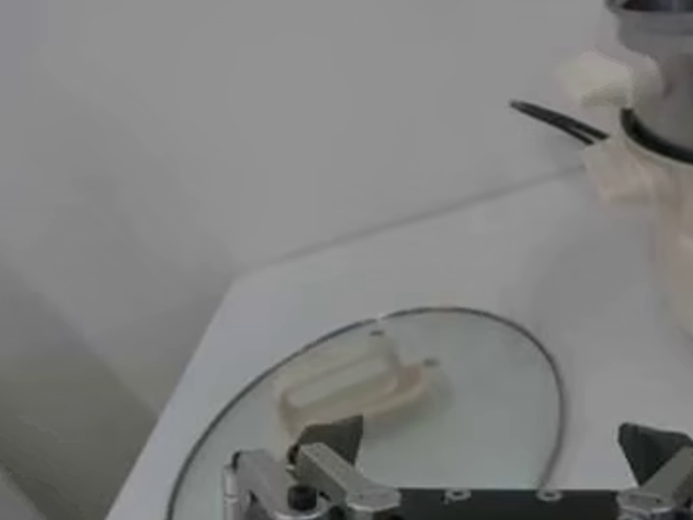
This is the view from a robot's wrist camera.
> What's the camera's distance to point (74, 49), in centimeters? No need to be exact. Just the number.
68
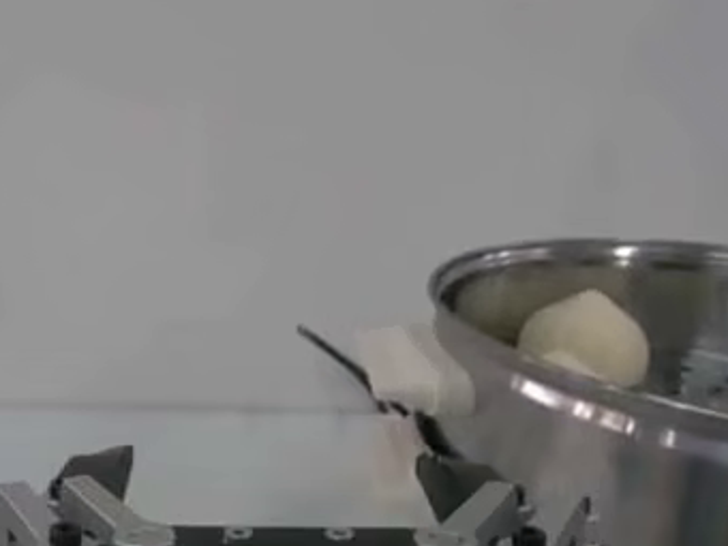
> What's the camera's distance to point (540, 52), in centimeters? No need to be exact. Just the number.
63
